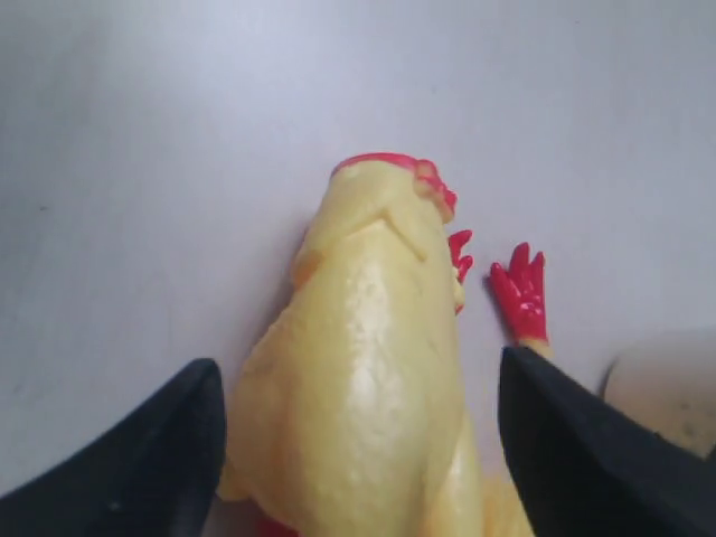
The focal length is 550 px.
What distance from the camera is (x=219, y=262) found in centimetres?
22.6

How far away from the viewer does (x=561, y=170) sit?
0.311 meters

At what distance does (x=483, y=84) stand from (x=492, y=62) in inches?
0.65

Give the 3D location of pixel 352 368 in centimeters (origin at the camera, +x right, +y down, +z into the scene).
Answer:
(-0.1, 2.8, 12.6)

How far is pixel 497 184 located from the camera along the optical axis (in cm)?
29.2

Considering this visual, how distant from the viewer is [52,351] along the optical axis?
19.7 centimetres

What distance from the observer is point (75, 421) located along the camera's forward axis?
0.195m

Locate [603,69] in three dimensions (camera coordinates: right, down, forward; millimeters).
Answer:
(152, -108, 342)

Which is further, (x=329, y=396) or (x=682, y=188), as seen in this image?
(x=682, y=188)

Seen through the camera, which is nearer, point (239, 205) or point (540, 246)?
point (239, 205)

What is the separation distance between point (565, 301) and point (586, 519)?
0.243 meters

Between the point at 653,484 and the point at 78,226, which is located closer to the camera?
the point at 653,484

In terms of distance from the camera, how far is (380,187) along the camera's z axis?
0.543ft

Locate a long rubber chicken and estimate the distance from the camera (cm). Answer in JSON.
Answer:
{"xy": [370, 359], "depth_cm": 12.9}

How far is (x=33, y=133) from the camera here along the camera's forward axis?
0.209 m

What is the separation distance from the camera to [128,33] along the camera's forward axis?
9.13 inches

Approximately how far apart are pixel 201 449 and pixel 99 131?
17.1 cm

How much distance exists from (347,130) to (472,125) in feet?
0.240
